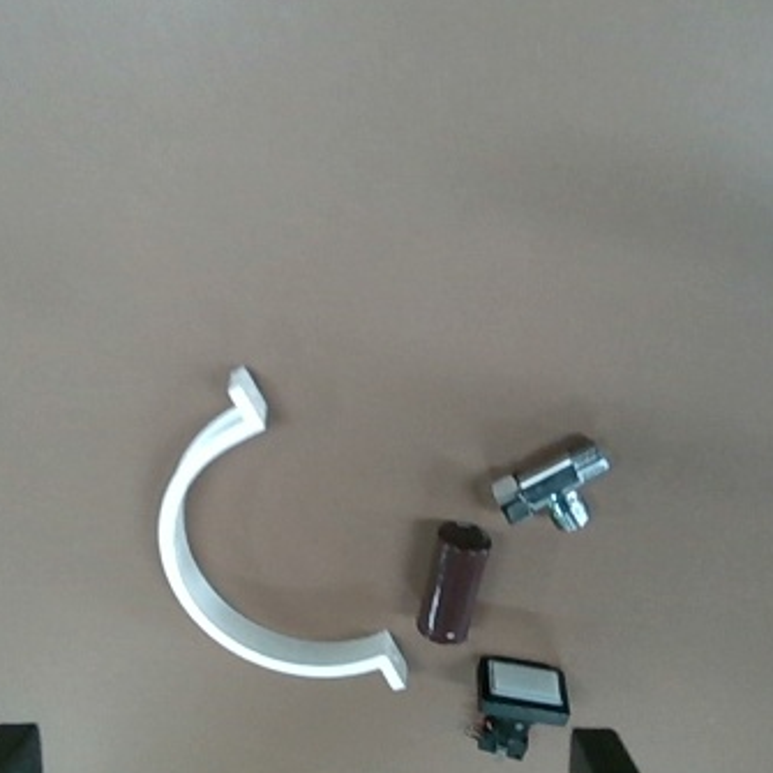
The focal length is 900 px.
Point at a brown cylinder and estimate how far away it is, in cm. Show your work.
Pixel: (455, 580)
Opposite edges: (441, 642), (468, 522)
Size in pixels = √((468 − 441)² + (642 − 522)²) = 123 px
Physical size ≈ 6.7 cm
Depth = focal length × physical size ÷ size in pixels = 900 × 6.7 ÷ 123 = 49.0 cm
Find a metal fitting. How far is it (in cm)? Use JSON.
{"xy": [554, 481], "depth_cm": 45.1}
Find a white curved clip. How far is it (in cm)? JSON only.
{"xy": [222, 617], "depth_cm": 49.9}
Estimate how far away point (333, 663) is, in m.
0.50
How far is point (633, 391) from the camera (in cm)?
45.0
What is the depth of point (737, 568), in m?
0.49
